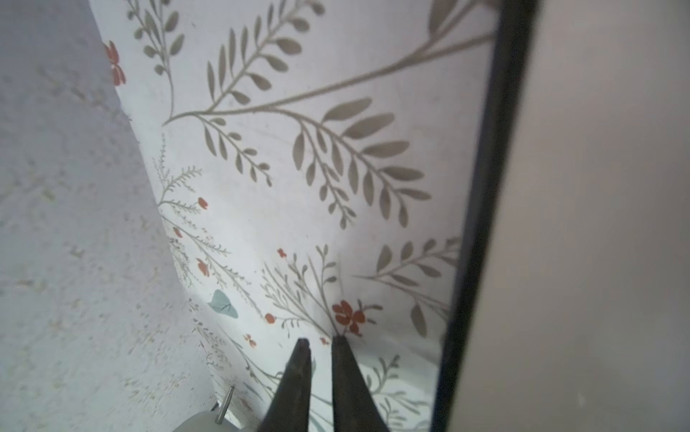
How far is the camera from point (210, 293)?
0.148 meters

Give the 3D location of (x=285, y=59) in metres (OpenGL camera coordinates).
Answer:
(-0.010, 0.036, -0.060)

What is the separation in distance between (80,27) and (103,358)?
0.842ft

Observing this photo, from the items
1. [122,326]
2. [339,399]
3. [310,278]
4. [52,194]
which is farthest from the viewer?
[122,326]

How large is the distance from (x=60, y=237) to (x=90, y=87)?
10.4 cm

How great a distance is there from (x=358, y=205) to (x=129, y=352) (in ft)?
1.014

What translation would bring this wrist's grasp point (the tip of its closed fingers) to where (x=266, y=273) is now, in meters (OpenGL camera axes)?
(-0.024, 0.027, -0.010)

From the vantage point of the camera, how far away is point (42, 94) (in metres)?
0.149

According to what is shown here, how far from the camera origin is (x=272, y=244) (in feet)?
0.305

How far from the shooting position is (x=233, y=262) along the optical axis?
11.6 centimetres

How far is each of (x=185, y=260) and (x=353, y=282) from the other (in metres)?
0.120

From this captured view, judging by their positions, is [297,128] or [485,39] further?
[297,128]

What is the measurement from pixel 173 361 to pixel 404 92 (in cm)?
37.6

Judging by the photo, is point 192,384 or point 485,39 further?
point 192,384

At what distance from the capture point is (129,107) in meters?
0.114

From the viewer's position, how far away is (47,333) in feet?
0.616

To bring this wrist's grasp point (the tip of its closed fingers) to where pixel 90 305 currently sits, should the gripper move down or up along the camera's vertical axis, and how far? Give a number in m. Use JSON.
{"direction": "down", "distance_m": 0.022}

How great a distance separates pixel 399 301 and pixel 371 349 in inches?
1.02

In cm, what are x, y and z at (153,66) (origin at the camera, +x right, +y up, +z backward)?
(-6.4, 5.2, -9.1)

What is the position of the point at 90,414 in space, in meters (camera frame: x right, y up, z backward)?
(-0.227, -0.183, -0.234)

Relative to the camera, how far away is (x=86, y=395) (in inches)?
8.87

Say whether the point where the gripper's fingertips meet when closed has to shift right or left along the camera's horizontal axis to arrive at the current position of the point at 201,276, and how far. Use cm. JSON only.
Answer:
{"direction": "left", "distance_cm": 7.3}

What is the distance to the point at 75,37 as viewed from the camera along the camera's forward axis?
0.153 m

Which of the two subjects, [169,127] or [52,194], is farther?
[52,194]

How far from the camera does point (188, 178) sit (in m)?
0.109

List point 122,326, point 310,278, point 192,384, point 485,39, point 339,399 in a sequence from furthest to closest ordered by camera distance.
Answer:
point 192,384 > point 122,326 > point 310,278 > point 339,399 > point 485,39

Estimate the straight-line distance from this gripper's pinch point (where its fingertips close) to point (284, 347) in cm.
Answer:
3.5
